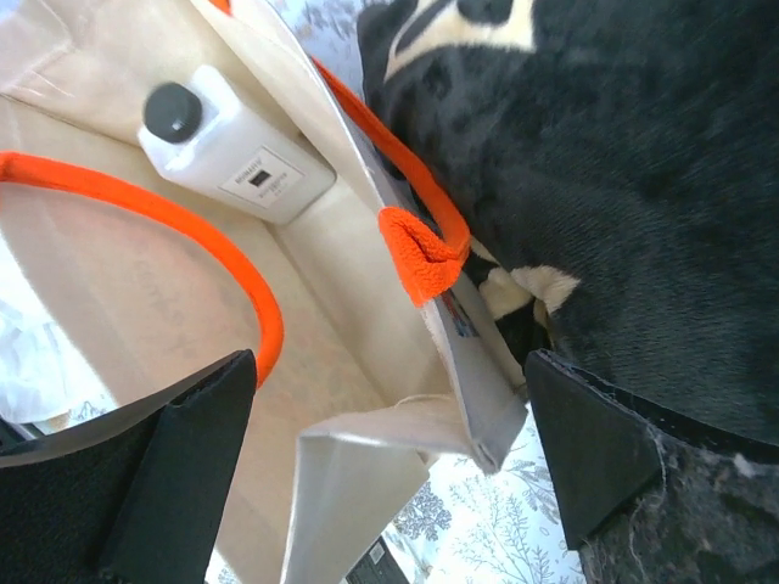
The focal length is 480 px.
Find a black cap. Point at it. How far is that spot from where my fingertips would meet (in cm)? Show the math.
Where the fingertips would meet: at (391, 357), depth ≈ 14.9 cm
Black cap: at (174, 108), depth ≈ 29.3 cm
Ahead = object depth − fingertip depth = 29.3 − 14.9 = 14.4 cm
Right of the fingertips ≈ -13.5 cm
Down from the fingertips ≈ -13.6 cm
Distance = √(ahead² + right² + down²) = √(14.4² + (-13.5)² + (-13.6)²) = 24.0 cm
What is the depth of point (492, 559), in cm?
39.1
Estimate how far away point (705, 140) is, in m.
0.166
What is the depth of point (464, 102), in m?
0.245
